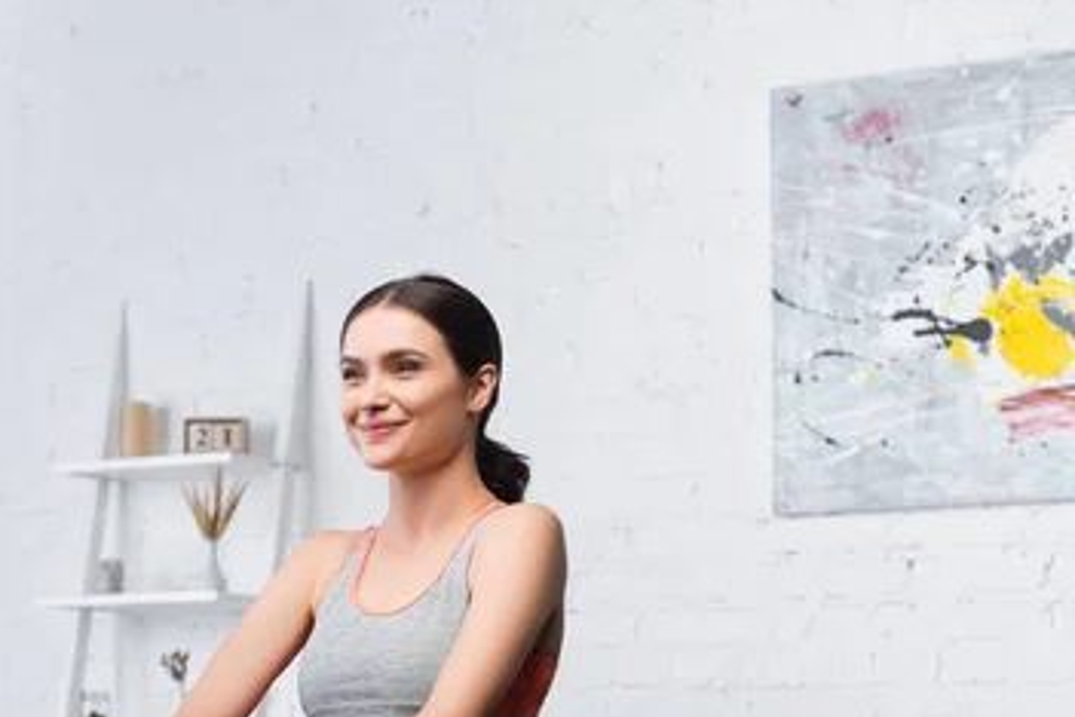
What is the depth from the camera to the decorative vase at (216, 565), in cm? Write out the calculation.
Edges: (211, 540), (220, 596)
Actual span across the view ≈ 12.5 cm
Span in pixels = √((220 - 211)² + (596 - 540)²) = 57 px
Focal length ≈ 2450 px
Depth = focal length × actual span / span in pixels = 2450 × 12.5 / 57 = 537.3 cm
